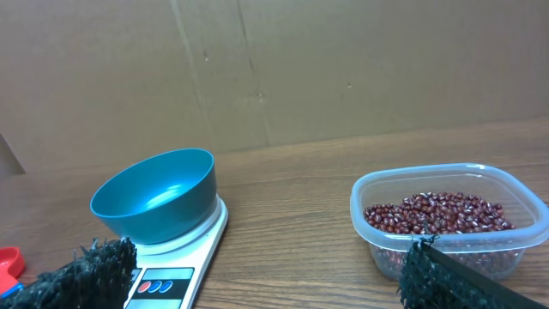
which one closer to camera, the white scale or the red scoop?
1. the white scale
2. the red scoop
1
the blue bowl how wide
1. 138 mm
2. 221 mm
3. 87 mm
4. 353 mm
1
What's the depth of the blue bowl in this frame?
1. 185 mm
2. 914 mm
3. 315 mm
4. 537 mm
3
